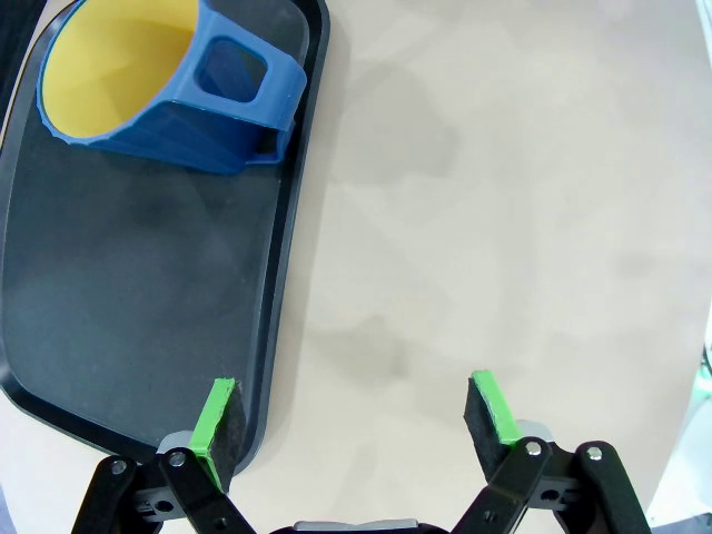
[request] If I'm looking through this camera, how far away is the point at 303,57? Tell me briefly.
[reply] The point at 303,57 has a depth from the camera of 22.3 centimetres.
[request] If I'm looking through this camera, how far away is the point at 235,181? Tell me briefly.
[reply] The point at 235,181 has a depth from the camera of 22.7 centimetres.
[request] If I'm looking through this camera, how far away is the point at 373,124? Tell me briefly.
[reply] The point at 373,124 has a depth from the camera of 22.4 centimetres.
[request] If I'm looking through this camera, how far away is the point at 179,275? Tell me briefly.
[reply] The point at 179,275 has a depth from the camera of 23.1 centimetres.
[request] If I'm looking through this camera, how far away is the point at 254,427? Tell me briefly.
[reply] The point at 254,427 has a depth from the camera of 22.5 centimetres.
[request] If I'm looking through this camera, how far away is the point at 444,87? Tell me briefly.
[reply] The point at 444,87 has a depth from the camera of 22.1 centimetres.
